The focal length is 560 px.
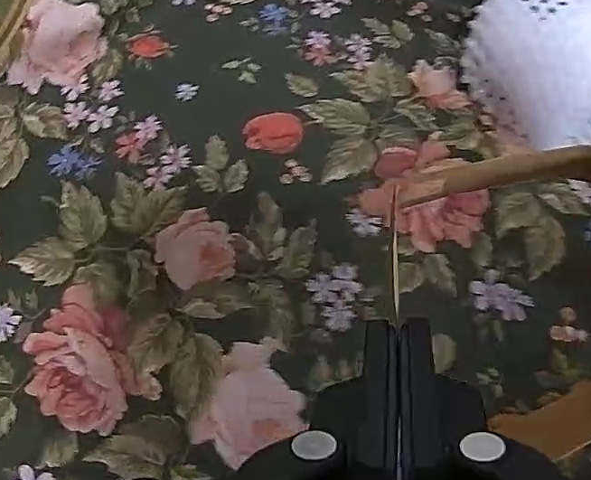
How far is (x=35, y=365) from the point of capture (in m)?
0.20

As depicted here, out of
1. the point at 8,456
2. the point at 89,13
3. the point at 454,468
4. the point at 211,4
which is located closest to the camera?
the point at 454,468

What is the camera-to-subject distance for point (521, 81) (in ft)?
0.75

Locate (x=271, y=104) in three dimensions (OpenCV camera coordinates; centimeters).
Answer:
(-1.2, -6.4, 26.0)

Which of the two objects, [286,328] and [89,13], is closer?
[286,328]

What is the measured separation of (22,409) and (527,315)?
0.21m

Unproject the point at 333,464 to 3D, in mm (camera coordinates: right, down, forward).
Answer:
(5, 34, 79)

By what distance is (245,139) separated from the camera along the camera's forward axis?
0.25 metres

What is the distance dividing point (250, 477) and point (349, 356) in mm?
135

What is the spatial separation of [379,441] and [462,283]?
156 millimetres

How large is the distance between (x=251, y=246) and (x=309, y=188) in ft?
0.12

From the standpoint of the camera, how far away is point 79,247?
21.9 centimetres

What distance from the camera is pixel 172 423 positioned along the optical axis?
192 millimetres

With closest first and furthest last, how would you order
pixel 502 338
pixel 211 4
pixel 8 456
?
pixel 8 456 < pixel 502 338 < pixel 211 4

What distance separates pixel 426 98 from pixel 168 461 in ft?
0.68

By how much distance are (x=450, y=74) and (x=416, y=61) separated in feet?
0.07

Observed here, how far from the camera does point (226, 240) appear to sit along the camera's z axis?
226 millimetres

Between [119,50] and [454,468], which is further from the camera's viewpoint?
[119,50]

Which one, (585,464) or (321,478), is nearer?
(321,478)

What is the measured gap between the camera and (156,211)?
229mm

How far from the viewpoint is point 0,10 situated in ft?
0.68

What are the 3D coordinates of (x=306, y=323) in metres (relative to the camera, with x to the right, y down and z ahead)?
(0.004, 0.032, 0.214)

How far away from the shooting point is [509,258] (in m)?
0.23
